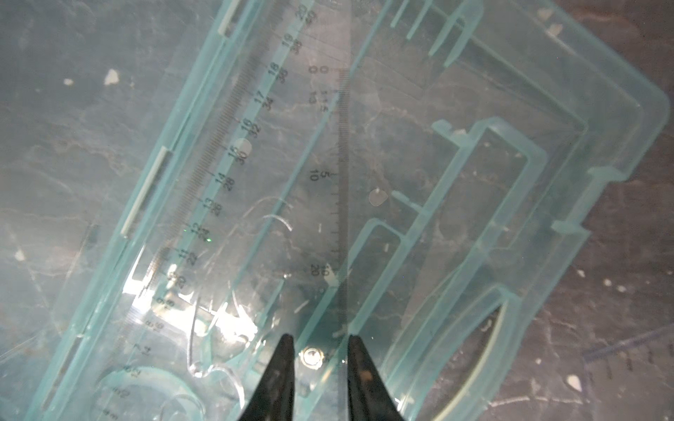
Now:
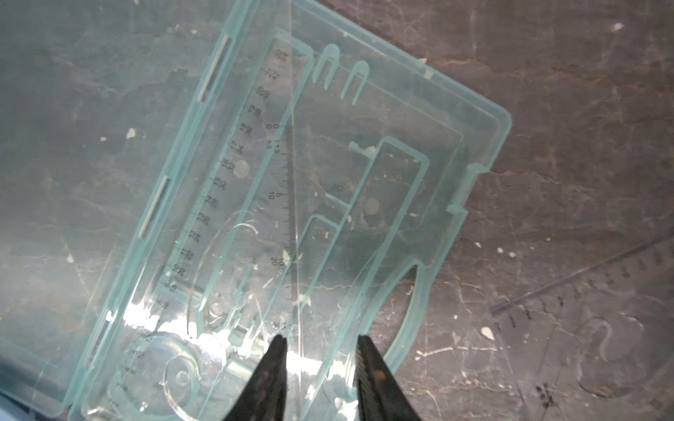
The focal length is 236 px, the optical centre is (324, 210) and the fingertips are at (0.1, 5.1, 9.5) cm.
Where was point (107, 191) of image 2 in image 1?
[75, 162]
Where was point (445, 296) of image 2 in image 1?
[530, 335]
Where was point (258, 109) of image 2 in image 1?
[306, 58]
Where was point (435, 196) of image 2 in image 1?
[538, 206]
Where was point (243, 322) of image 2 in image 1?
[266, 355]
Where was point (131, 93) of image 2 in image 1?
[112, 15]
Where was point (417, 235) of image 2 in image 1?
[507, 257]
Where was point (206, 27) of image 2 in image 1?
out of view
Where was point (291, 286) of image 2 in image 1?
[333, 311]
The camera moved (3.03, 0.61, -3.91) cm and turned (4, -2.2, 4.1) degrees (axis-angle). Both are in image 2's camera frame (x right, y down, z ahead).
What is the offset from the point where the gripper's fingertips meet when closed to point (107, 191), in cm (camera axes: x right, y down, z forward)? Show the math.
In image 1: (75, 162)
Lens distortion: small
Corrected for the turn = (75, 162) rotated by (-4, 2.2, -4.1) degrees = (93, 197)
Shift in x = 93 - 107 = -14 px
Pixels from centre = 93 - 324 = -231 px
Depth = (focal length · move right - pixels from centre · move ahead) / shift = (236 · 3.03 - (-231) · (-3.91)) / (-14) = (715.08 - 903.21) / (-14) = -188.13 / (-14) = 13.4 cm
Right of the camera = (x - centre x) · depth / focal length = (107 - 324) · 13.4 / 236 = -12.3 cm
Down from the camera = (y - centre y) · depth / focal length = (191 - 210) · 13.4 / 236 = -1.1 cm
From the fingertips = (right, down, depth) - fingertips = (-12.3, -1.1, 13.4) - (0.1, 5.1, 9.5) = (-12.4, -6.2, 3.9) cm
Between the fingers? no
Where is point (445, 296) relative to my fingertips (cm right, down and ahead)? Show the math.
In image 1: (530, 335)
Lens distortion: small
Corrected for the turn = (530, 335) rotated by (-4, 2.2, -4.1) degrees = (565, 345)
Shift in x = 565 - 445 = 120 px
Pixels from centre = 565 - 324 = 241 px
Depth = (focal length · move right - pixels from centre · move ahead) / shift = (236 · 3.03 - 241 · (-3.91)) / 120 = (715.08 - (-942.31)) / 120 = 1657.39 / 120 = 13.8 cm
Right of the camera ≈ 7.1 cm
Down from the camera ≈ 4.7 cm
From the fingertips = (right, down, depth) - fingertips = (7.1, 4.7, 13.8) - (0.1, 5.1, 9.5) = (7.0, -0.4, 4.3) cm
Between the fingers? no
